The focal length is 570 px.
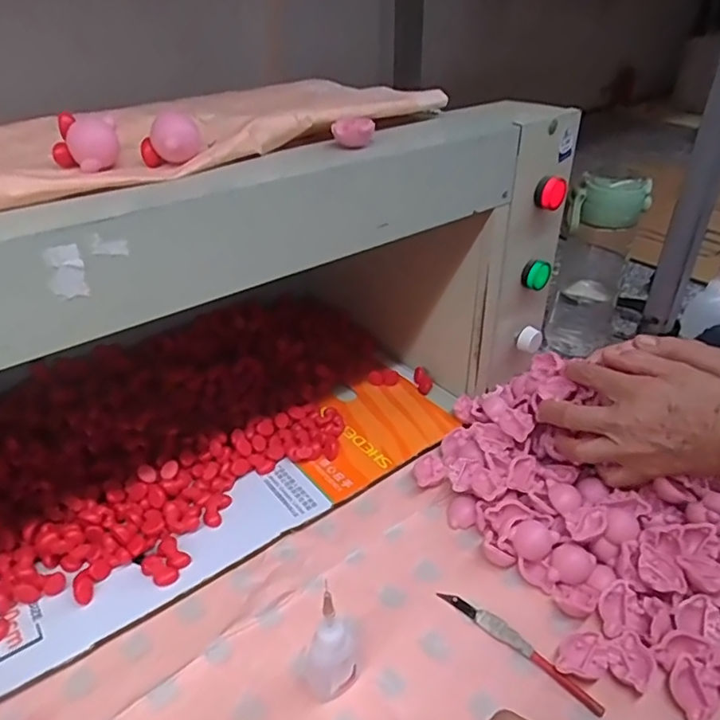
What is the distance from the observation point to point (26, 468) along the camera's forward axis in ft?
1.54

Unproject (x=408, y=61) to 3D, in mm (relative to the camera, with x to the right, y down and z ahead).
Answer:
(69, -427, 811)

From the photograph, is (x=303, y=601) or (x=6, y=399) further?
(x=6, y=399)

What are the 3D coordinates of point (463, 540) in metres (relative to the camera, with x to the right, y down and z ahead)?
(0.082, 0.144, 0.451)

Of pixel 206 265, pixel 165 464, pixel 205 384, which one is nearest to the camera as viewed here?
pixel 206 265

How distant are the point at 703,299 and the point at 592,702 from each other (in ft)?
1.64

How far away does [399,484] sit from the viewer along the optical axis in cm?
49.8

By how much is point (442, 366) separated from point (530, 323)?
0.10 m

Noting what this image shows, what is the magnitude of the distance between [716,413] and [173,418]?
44.5cm

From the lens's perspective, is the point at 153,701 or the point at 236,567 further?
the point at 236,567

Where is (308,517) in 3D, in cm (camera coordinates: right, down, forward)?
(-4.1, 12.7, 45.7)

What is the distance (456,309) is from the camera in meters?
0.55

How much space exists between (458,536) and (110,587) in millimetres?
262

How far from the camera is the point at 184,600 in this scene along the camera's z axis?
403 millimetres

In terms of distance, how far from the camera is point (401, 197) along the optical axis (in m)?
0.47

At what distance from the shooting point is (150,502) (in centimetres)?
44.9

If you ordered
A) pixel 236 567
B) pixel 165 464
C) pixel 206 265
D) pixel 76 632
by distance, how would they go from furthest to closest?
pixel 165 464 > pixel 236 567 > pixel 76 632 > pixel 206 265

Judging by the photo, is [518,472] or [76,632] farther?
[518,472]

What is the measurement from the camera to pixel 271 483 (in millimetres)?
489

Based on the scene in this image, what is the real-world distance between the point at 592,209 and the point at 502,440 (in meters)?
0.26

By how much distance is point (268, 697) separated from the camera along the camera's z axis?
1.158ft

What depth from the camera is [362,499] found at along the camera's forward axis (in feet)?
1.56
